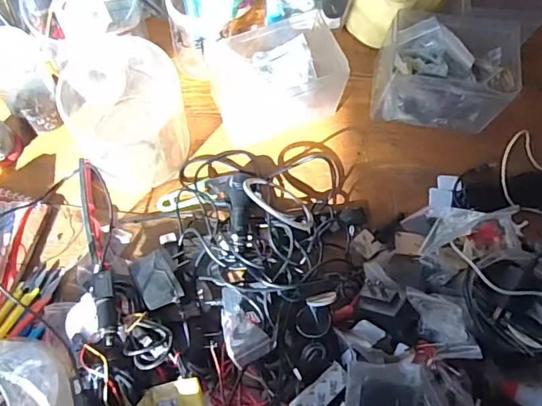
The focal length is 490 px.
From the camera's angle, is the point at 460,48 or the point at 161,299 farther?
the point at 460,48

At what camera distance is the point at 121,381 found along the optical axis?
43.5 cm

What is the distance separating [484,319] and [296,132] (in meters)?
0.286

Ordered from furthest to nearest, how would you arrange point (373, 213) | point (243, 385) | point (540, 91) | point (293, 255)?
point (540, 91) > point (373, 213) > point (293, 255) > point (243, 385)

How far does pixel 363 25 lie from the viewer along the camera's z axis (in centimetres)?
63.6

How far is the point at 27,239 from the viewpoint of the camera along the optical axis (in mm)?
521

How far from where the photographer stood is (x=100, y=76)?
1.865ft

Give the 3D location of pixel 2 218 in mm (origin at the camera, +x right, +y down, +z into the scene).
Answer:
(-296, 17, 510)

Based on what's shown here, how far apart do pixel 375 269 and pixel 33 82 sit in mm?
419

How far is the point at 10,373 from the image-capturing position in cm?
37.2

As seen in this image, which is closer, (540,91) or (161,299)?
(161,299)

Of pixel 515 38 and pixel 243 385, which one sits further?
pixel 515 38

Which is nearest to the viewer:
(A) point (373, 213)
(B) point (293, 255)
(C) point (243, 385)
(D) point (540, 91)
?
(C) point (243, 385)

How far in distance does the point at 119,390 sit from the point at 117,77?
0.362m

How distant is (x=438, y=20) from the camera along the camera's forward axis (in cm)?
57.3

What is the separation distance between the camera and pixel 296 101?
0.590 metres

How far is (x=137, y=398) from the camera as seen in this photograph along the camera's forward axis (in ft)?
1.453

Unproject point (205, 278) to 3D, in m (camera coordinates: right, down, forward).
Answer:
(-0.070, 0.079, 0.505)

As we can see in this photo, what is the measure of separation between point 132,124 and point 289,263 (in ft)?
0.882

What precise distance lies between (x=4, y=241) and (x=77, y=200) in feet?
0.300

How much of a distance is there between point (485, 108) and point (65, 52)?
492mm

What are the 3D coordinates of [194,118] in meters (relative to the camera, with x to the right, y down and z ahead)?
(-0.098, -0.107, 0.606)

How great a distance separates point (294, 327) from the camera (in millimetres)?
492
